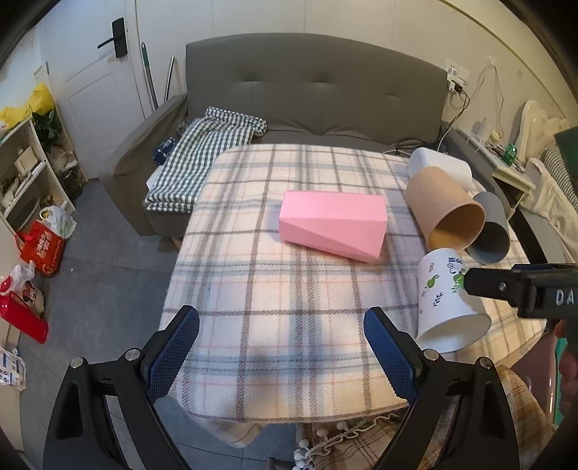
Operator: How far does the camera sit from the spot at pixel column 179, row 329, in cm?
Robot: 8 centimeters.
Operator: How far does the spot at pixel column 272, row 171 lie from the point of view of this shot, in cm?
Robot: I'd say 31 centimeters.
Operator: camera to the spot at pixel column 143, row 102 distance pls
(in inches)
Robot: The depth is 33 inches.
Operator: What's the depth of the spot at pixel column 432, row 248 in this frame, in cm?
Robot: The camera is 22 centimeters from the spot at pixel column 432, row 248.
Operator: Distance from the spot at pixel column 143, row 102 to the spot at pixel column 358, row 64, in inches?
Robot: ~42 inches
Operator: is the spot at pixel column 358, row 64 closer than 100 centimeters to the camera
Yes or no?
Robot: yes
